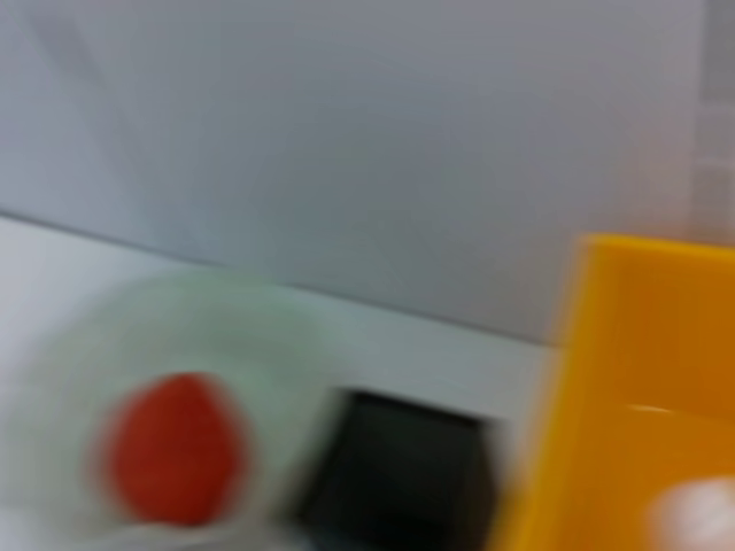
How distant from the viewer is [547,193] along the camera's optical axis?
0.378 metres

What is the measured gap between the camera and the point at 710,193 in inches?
13.13

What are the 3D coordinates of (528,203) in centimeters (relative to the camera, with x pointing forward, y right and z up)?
(39.0, 8.6, 4.1)

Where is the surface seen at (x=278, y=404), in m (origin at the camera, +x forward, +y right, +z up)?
(0.464, -0.065, -0.085)

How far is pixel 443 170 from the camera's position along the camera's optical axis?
402 millimetres

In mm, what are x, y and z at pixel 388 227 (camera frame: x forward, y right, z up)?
(459, 9, 33)

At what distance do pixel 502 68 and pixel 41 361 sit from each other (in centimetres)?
34.8

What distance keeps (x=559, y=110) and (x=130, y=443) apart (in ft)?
0.933

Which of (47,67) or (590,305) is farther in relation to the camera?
(47,67)

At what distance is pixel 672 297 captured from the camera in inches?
14.01

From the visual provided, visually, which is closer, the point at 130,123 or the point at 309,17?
the point at 309,17

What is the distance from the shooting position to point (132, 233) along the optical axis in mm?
638

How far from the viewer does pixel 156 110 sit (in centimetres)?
49.2

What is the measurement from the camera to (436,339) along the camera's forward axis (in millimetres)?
485

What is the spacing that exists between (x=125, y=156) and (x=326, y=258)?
0.602ft

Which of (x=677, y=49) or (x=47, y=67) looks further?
(x=47, y=67)

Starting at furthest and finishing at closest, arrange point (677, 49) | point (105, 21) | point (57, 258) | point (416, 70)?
point (57, 258) → point (105, 21) → point (416, 70) → point (677, 49)

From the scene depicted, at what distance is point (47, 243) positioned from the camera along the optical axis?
0.684 meters

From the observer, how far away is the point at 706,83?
0.299 m

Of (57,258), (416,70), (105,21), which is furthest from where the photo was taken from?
(57,258)

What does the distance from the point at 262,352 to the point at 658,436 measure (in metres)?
0.259

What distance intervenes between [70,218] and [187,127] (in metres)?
0.254

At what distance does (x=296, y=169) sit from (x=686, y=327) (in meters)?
0.255
